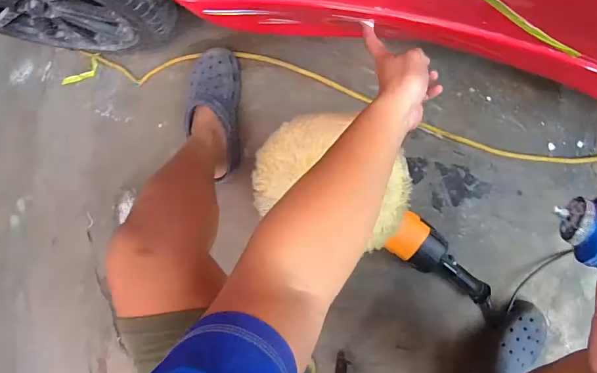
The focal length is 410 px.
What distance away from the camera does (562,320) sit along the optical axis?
67.7cm

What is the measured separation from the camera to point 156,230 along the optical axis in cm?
42.5

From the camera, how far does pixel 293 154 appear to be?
0.590m

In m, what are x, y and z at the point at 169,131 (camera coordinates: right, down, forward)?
(-0.306, -0.133, 0.925)

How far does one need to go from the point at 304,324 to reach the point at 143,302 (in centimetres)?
17.8

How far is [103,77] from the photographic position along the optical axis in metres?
0.969

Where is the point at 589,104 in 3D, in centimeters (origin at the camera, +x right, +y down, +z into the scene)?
(58.9, -18.8, 66.5)

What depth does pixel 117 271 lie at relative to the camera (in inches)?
15.40

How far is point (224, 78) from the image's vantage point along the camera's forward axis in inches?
32.11

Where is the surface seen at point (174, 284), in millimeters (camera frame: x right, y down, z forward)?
(-125, 96, 384)

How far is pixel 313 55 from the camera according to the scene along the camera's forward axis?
846 millimetres

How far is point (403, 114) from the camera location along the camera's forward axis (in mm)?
443

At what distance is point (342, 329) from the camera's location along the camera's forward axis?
0.787 meters

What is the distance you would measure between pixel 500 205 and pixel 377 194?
43.3 cm
